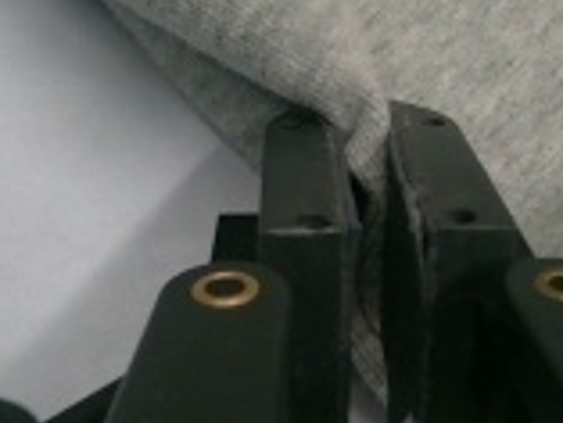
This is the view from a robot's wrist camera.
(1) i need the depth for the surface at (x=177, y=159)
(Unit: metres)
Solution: about 0.109 metres
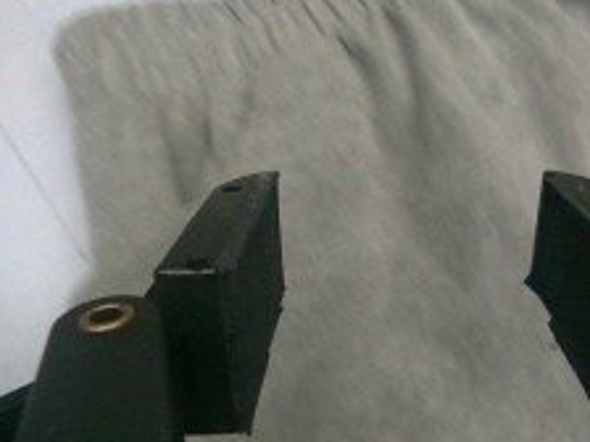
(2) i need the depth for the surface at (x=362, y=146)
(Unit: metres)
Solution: about 0.203 metres
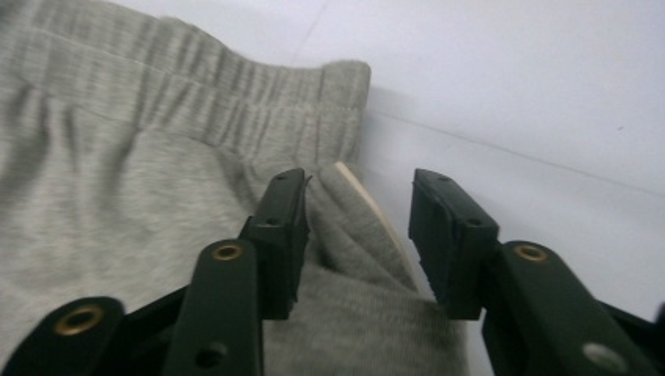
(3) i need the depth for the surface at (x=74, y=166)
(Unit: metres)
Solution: about 0.169 metres
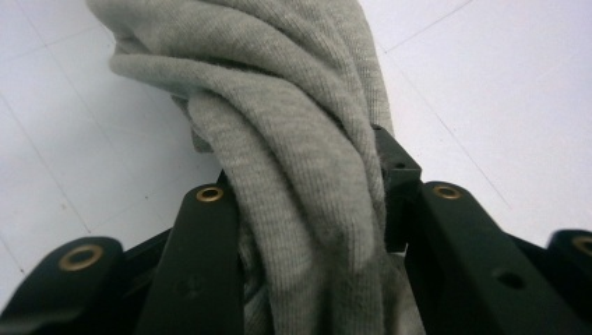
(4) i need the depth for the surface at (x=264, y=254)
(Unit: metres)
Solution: about 0.072 metres
